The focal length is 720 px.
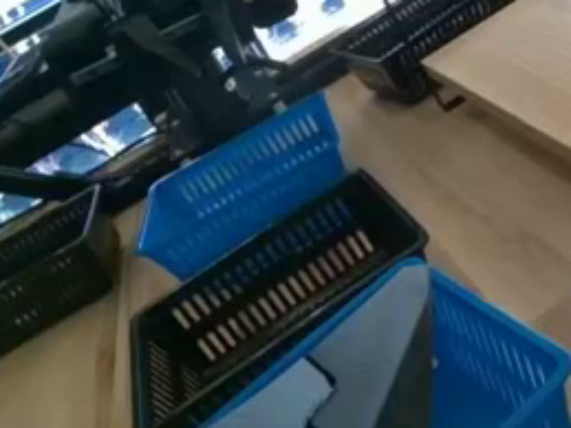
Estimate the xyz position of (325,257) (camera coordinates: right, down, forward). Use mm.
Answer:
(26, 26, 450)

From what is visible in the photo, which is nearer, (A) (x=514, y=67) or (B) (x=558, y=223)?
(B) (x=558, y=223)

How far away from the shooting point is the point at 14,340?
2.046 ft

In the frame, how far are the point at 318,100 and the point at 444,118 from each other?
99mm

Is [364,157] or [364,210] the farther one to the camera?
[364,157]

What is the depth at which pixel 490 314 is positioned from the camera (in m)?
0.259

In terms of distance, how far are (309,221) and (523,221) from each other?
13.1 cm

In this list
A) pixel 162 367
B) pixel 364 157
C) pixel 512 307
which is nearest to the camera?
pixel 512 307

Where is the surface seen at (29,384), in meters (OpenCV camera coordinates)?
(-0.173, 0.118, 0.557)

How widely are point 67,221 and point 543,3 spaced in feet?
1.618

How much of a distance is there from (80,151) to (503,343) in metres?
0.941

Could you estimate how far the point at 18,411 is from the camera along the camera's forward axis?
0.534 m

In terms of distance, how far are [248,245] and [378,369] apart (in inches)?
14.46

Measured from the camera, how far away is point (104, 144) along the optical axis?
111.6 cm

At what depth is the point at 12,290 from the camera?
1.992 ft

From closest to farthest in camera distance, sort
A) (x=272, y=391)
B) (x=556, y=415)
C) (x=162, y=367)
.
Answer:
(x=272, y=391), (x=556, y=415), (x=162, y=367)

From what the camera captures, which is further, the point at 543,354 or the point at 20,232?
the point at 20,232

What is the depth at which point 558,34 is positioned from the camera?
0.440 metres

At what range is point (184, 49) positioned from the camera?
23.61 inches

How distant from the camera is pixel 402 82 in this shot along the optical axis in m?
0.584

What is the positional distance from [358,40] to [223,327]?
0.397m

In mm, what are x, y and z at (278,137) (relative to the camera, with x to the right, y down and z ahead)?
(-3, -60, 572)

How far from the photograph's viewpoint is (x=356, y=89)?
2.222 ft
